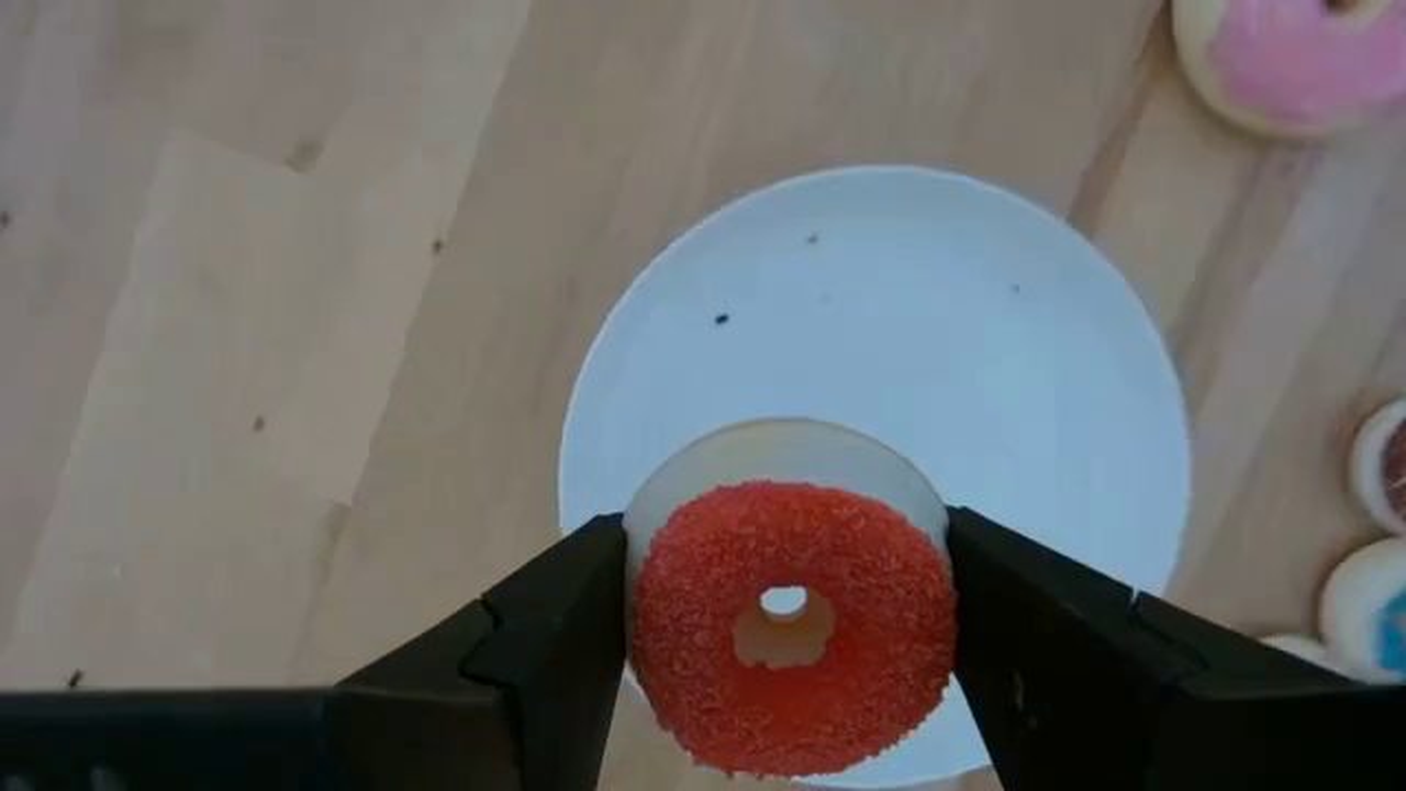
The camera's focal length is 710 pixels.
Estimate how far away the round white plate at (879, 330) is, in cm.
21.8
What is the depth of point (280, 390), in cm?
23.4
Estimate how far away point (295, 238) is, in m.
0.229
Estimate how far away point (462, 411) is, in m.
0.236
